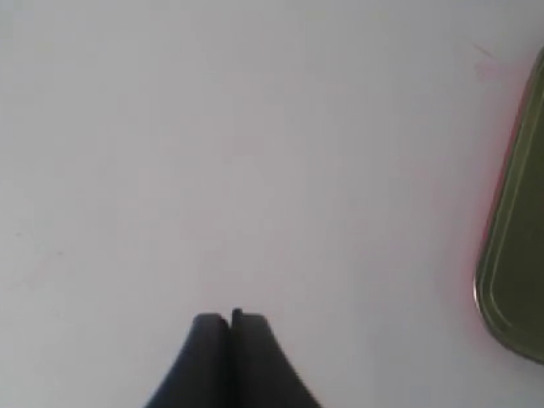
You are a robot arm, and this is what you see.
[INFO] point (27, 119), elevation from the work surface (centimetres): 0.0
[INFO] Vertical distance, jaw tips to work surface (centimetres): 13.7
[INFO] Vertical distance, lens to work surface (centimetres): 26.0
